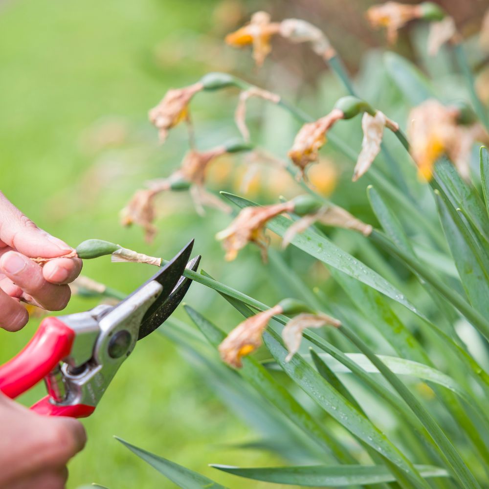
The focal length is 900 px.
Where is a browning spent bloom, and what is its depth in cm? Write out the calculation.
Pixel: (283, 29)
Edge pixels: (227, 34), (327, 38)
Apparent size = sqrt((327 - 227)^2 + (38 - 34)^2) = 100 px
Real size ≈ 6.5 cm
Depth = focal length * real size / apparent size = 900 * 6.5 / 100 = 58.5 cm
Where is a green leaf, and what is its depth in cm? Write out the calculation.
Pixel: (331, 255)
Edge pixels: (222, 192), (422, 315)
Apparent size = sqrt((422 - 222)^2 + (315 - 192)^2) = 235 px
Real size ≈ 11.3 cm
Depth = focal length * real size / apparent size = 900 * 11.3 / 235 = 43.3 cm
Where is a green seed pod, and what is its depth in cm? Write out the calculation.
Pixel: (95, 248)
Edge pixels: (76, 250), (120, 246)
Apparent size = sqrt((120 - 76)^2 + (250 - 246)^2) = 44 px
Real size ≈ 2.1 cm
Depth = focal length * real size / apparent size = 900 * 2.1 / 44 = 43.0 cm
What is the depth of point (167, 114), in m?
0.537
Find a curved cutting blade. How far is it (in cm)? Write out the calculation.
Pixel: (168, 303)
Edge pixels: (140, 339), (200, 255)
Apparent size = sqrt((200 - 140)^2 + (339 - 255)^2) = 103 px
Real size ≈ 5.2 cm
Depth = focal length * real size / apparent size = 900 * 5.2 / 103 = 45.4 cm
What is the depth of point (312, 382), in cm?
42.7
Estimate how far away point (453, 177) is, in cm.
44.1
